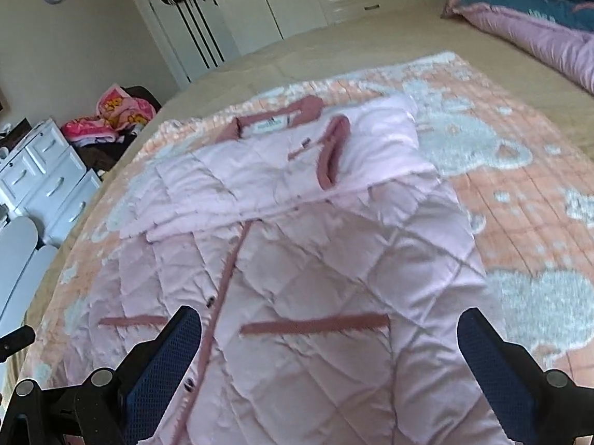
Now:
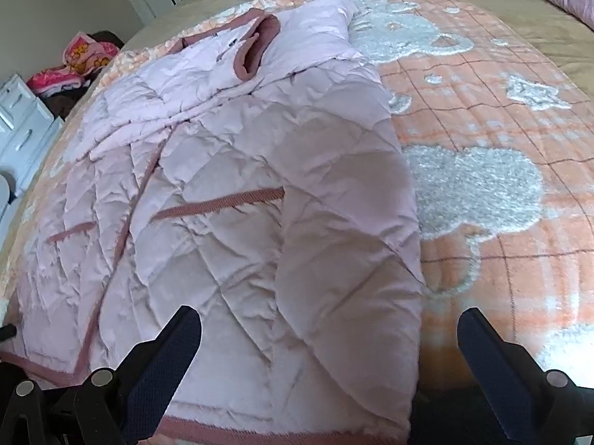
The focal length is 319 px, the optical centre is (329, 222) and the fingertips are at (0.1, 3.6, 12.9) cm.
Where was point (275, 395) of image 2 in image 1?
out of view
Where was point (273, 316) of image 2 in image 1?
[394, 433]
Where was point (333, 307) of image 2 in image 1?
[454, 427]
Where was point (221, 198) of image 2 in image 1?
[323, 320]
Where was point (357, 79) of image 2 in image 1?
[441, 201]
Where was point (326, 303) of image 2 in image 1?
[446, 424]
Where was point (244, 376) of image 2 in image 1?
out of view
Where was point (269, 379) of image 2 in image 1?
out of view
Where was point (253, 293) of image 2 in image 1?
[374, 416]
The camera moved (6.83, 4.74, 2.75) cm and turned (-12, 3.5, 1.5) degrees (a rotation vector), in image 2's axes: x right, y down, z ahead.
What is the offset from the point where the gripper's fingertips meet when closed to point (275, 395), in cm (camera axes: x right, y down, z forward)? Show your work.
In image 1: out of view, so can't triangulate
Depth by eye ≈ 15.2 cm
Right of the camera ≈ -2.9 cm
Down from the camera ≈ 9.3 cm
From the fingertips = (right, down, depth) − fingertips = (-2.9, 9.3, 15.2) − (0.1, 3.6, 12.9) = (-3.0, 5.7, 2.3) cm
If I closed now, would that point be between the fingertips? no
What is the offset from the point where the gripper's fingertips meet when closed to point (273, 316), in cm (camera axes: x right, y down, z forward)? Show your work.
In image 1: (394, 433)
Lens distortion: too large to triangulate
Depth by eye ≈ 17.5 cm
Right of the camera ≈ -3.2 cm
Down from the camera ≈ 5.4 cm
From the fingertips = (right, down, depth) − fingertips = (-3.2, 5.4, 17.5) − (0.1, 3.6, 12.9) = (-3.3, 1.8, 4.6) cm
If I closed now, would that point be between the fingertips? no
